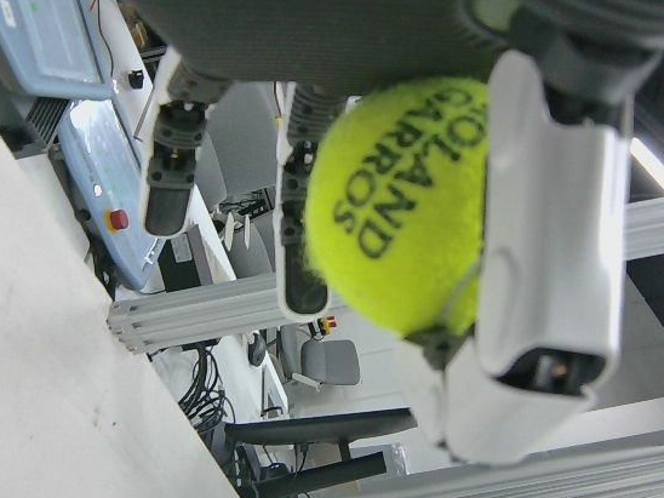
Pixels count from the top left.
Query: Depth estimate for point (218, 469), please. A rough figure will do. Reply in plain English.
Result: From the viewpoint of this photo, point (218, 469) is 0.93 metres away.
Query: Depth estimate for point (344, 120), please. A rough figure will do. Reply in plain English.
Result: From the viewpoint of this photo, point (344, 120) is 0.11 metres away.
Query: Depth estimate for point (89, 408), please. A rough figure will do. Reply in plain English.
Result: From the viewpoint of this photo, point (89, 408) is 0.59 metres away.
